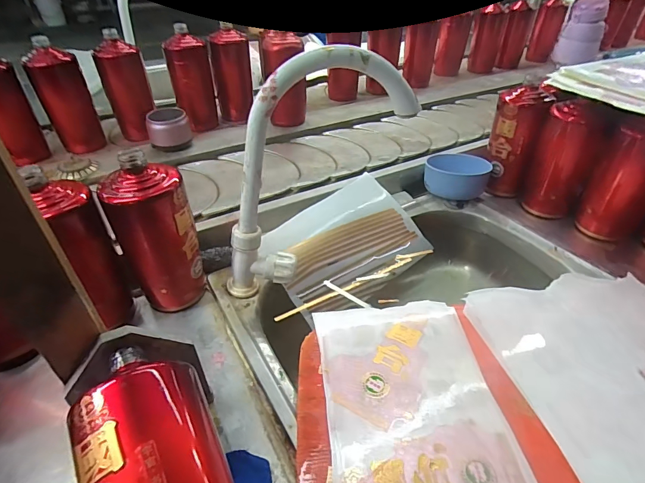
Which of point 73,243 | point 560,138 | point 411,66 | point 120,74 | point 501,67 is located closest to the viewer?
point 73,243

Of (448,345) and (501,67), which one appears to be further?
(501,67)

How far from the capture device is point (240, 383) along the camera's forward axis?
40.0 cm

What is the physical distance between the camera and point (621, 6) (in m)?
1.147

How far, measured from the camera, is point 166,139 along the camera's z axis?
66.7 cm

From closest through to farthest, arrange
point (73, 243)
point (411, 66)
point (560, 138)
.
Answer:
point (73, 243)
point (560, 138)
point (411, 66)

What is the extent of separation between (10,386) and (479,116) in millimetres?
920

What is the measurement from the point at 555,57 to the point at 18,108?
1.301 meters

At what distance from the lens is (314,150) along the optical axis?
0.738 m

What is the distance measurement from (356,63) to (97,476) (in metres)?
0.366

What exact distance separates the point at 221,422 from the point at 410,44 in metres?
0.928

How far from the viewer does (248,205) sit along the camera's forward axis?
419 mm

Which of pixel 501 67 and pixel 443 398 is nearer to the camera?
pixel 443 398

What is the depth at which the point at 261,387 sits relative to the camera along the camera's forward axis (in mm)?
392

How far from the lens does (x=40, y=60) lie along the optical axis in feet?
1.955

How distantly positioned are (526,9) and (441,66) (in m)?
0.255

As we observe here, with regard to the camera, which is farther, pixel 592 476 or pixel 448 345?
pixel 448 345

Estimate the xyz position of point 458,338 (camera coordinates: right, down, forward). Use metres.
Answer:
(0.153, 0.109, 0.425)

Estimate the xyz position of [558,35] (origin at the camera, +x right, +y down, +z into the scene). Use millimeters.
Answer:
(679, -592, 1089)

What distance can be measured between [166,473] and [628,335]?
47.6 cm

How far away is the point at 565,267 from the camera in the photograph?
0.535m

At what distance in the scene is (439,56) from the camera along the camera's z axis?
1.030 meters

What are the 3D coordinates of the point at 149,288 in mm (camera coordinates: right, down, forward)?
(-209, 57, 456)
